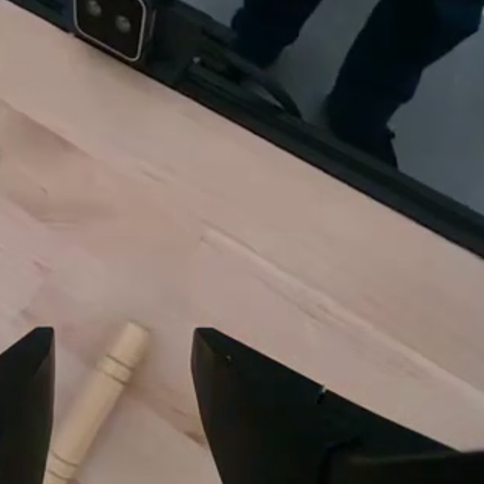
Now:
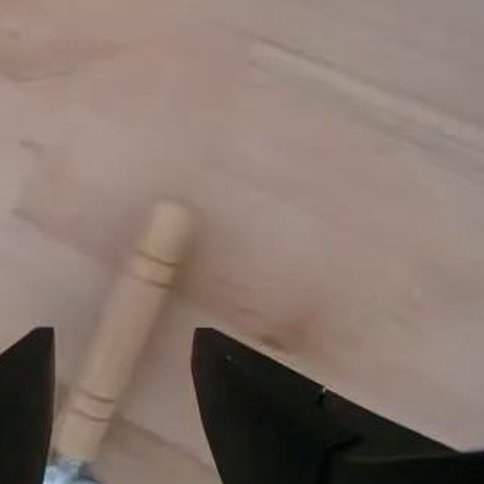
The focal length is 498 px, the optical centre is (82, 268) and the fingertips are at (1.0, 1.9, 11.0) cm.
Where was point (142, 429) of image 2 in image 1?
out of view
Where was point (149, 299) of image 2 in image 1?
[110, 390]
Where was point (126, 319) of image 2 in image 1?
[92, 402]
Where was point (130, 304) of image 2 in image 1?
[97, 392]
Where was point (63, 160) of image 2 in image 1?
[64, 280]
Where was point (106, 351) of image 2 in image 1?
[74, 425]
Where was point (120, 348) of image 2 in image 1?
[84, 424]
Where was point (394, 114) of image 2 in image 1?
[293, 290]
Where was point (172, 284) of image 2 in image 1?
[127, 381]
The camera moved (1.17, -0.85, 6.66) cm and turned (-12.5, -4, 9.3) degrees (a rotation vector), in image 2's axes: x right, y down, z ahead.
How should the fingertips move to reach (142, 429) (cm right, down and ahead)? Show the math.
Match in image 1: out of view, so can't triangulate
Estimated depth ≈ 17.7 cm
Right of the camera = (x - centre x) * depth / focal length = (142 - 82) * 17.7 / 498 = 2.1 cm
Down from the camera = (y - centre y) * depth / focal length = (429 - 268) * 17.7 / 498 = 5.7 cm
From the fingertips = (right, down, depth) - fingertips = (2.1, 5.7, 17.7) - (1.0, 1.9, 11.0) = (1.1, 3.8, 6.7) cm
Would the fingertips close on that exact spot? no
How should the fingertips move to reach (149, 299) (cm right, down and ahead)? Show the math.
Match in image 1: (110, 390)
Lens distortion: small
Without the rotation = (110, 390) rotated by (12.5, 4, -9.3) degrees = (154, 271)
Disparity in y = 271 - 299 = -28 px
Pixels from centre = 271 - 268 = 3 px
Depth = (focal length * move down - pixels from centre * move ahead) / disparity = (498 * (-0.85) - 3 * 6.66) / (-28) = (-423.3 - 19.98) / (-28) = -443.28 / (-28) = 15.8 cm
Right of the camera = (x - centre x) * depth / focal length = (149 - 82) * 15.8 / 498 = 2.1 cm
Down from the camera = (y - centre y) * depth / focal length = (299 - 268) * 15.8 / 498 = 1.0 cm
From the fingertips = (right, down, depth) - fingertips = (2.1, 1.0, 15.8) - (1.0, 1.9, 11.0) = (1.1, -0.9, 4.8) cm
Would the fingertips close on that exact spot? no
